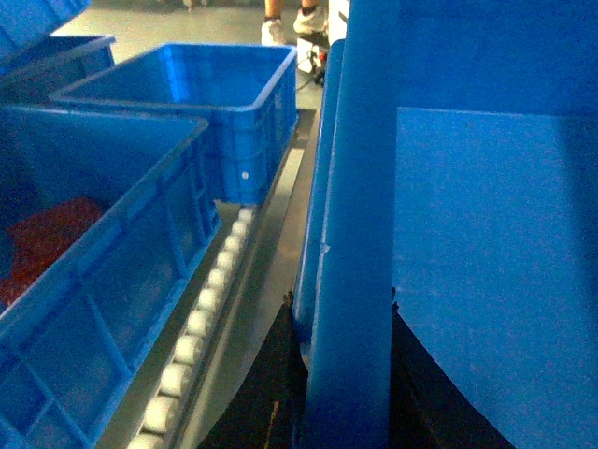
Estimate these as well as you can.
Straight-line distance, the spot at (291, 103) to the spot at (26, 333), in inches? I'd say 26.0 in.
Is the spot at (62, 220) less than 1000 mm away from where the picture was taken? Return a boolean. True
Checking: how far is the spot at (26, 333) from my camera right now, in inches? Around 9.6 in.
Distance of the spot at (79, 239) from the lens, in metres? It's roughly 0.289 m from the lens.
